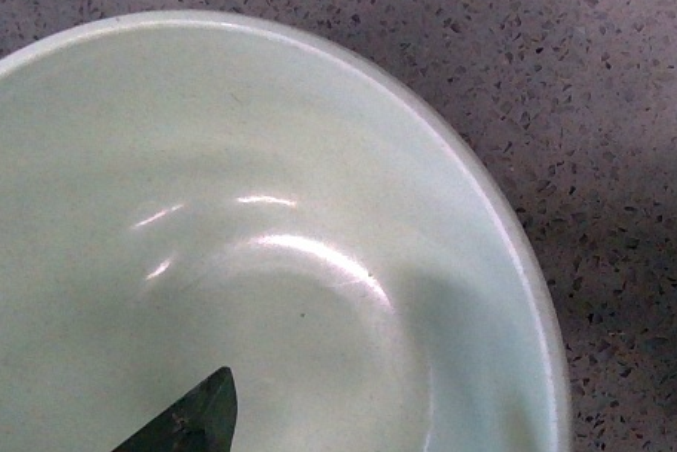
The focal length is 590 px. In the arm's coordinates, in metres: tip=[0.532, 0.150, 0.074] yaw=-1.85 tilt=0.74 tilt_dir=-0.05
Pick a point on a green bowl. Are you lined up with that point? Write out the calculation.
Green bowl: at (186, 192)
Where the gripper would land, going straight down: (478, 379)
Error right in the picture ≈ -0.066 m
Error up in the picture ≈ 0.041 m
Picture right, in the arm's axes = (cos(yaw), sin(yaw)) = (cos(-1.85), sin(-1.85)) = (-0.276, -0.961)
Picture up, in the arm's axes = (-sin(yaw), cos(yaw)) = (0.961, -0.276)
Move = error right * picture right + error up * picture up = -0.066 * (-0.276, -0.961) + 0.041 * (0.961, -0.276) = (0.058, 0.052) m
Goal = tip + move = (0.532, 0.150) + (0.058, 0.052) = (0.590, 0.202) m
Distance to move = sqrt(0.058^2 + 0.052^2) = 0.078 m
Lined up (within 0.02 m)? 0.078 >= 0.02, so no
